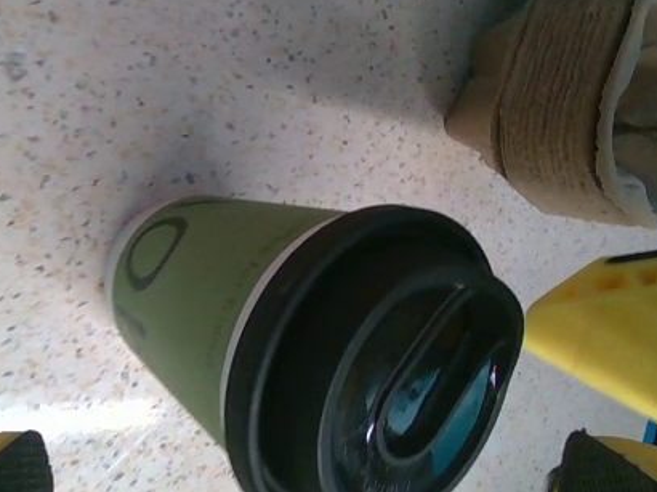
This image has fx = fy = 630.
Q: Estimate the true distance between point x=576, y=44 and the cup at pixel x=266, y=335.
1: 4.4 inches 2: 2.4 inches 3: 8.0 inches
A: 3
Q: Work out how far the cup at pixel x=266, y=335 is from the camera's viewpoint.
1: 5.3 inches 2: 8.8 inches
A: 1
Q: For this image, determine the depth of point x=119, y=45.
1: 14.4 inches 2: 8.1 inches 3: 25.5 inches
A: 2
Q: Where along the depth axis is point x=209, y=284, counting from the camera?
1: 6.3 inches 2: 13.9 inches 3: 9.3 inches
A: 1
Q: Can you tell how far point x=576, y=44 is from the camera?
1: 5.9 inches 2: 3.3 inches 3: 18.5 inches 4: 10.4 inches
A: 4
